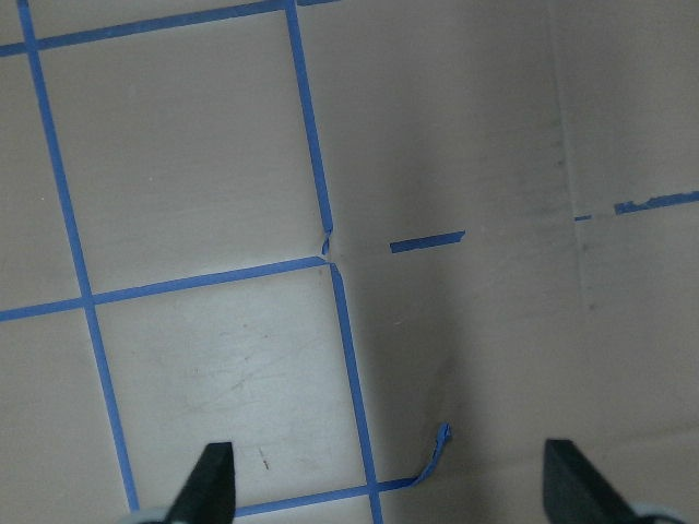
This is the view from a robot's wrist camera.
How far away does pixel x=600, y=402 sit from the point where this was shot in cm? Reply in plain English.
I'd say 51.9 centimetres.
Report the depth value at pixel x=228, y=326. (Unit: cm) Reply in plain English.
50.0 centimetres.
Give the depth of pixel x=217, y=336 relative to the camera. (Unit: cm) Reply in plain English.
Approximately 50.1 centimetres.
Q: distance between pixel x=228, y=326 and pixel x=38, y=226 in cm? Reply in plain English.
roughly 20.5 centimetres
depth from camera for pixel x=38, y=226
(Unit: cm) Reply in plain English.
The depth is 48.4 centimetres.
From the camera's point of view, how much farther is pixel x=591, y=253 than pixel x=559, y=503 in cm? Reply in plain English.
I'd say 36.8 centimetres.
